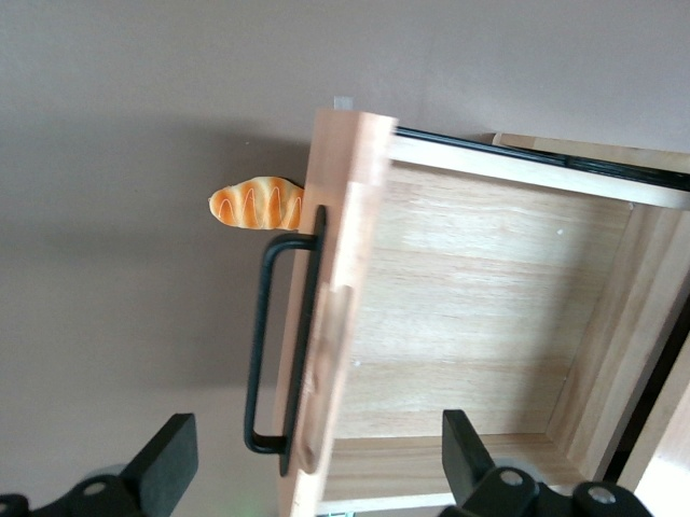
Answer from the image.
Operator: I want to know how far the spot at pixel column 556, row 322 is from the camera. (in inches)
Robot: about 15.7 in
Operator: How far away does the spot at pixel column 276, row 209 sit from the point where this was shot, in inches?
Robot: about 18.9 in
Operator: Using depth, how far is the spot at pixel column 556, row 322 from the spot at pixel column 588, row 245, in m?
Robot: about 0.079 m
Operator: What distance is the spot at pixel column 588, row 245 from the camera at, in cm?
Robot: about 37.6 cm
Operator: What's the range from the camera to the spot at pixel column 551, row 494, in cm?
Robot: about 10.2 cm
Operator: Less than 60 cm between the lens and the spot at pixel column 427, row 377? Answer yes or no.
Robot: yes
